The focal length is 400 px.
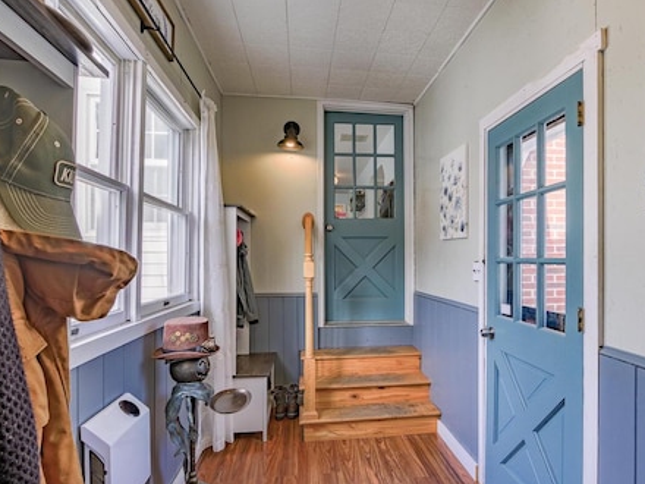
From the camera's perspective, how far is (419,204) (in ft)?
11.2

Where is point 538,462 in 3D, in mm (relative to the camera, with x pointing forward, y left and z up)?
(1582, -939, -959)

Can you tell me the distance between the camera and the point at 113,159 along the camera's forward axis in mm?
1817

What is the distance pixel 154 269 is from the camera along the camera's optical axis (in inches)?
93.1

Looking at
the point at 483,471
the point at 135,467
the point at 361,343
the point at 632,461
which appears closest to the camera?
the point at 632,461

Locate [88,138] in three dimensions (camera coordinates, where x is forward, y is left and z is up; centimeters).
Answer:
(167, 86, 38)

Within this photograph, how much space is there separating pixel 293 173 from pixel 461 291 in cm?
186

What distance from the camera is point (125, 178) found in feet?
6.05

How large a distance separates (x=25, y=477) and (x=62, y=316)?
0.76ft

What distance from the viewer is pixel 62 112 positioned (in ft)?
2.63

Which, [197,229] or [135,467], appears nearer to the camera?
[135,467]

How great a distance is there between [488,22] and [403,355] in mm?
2415

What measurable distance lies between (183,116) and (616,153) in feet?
7.53

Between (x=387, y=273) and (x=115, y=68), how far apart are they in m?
2.55

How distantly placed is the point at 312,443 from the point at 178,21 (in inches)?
107

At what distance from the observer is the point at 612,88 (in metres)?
1.24

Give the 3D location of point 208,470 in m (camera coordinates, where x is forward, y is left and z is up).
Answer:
(2.47, 0.66, -1.37)

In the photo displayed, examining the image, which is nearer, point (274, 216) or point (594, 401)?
point (594, 401)

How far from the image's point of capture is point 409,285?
3.58 meters

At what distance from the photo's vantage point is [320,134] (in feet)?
11.9

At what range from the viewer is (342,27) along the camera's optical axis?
250 centimetres

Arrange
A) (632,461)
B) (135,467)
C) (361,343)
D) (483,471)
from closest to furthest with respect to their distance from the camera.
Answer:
(632,461), (135,467), (483,471), (361,343)

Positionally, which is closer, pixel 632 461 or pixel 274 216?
pixel 632 461
